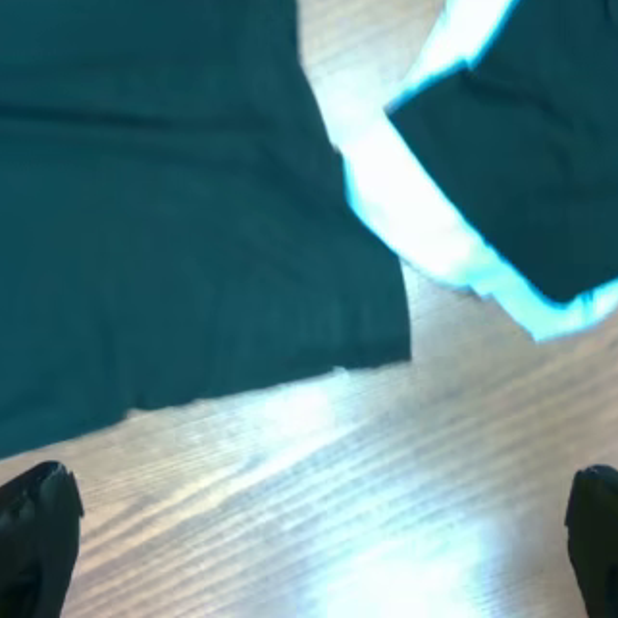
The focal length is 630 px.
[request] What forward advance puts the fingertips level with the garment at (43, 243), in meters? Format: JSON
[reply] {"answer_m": 0.30}
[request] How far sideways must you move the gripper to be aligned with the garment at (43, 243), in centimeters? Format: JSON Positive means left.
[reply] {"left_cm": 18}
